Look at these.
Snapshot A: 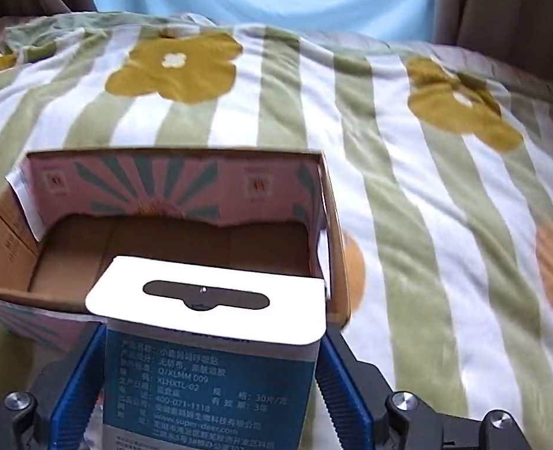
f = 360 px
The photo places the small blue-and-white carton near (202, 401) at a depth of 9 cm.
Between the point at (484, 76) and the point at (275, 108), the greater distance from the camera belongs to the point at (484, 76).
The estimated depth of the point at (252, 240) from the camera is 39 cm.
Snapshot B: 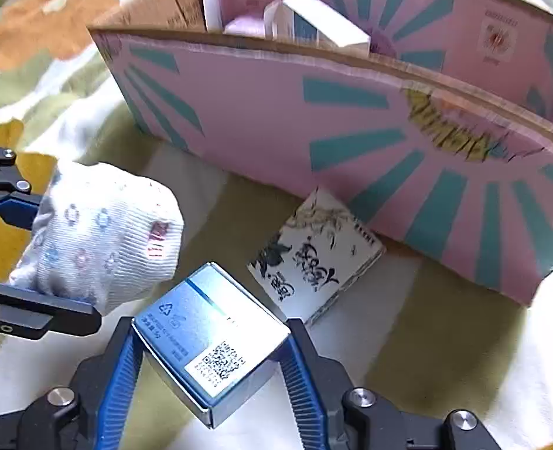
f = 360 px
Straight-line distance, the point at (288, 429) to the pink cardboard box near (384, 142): 15 cm.
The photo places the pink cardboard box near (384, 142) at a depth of 16 cm.
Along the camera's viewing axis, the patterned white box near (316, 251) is 19 cm out.
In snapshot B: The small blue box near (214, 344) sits 10 cm from the camera.
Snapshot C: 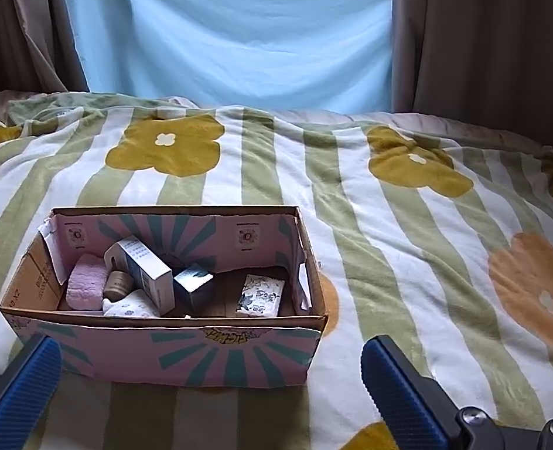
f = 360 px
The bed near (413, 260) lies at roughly 51 cm from the camera.
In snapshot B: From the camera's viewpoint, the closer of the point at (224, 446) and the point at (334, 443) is the point at (334, 443).
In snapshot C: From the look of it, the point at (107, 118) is 83 cm from the camera.
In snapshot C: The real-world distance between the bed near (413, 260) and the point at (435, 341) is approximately 14 cm.
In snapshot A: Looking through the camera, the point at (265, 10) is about 96 cm away.
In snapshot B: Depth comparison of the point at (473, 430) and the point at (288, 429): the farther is the point at (288, 429).
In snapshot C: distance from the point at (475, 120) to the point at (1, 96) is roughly 151 cm
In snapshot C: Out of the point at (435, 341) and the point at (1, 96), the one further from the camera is the point at (1, 96).
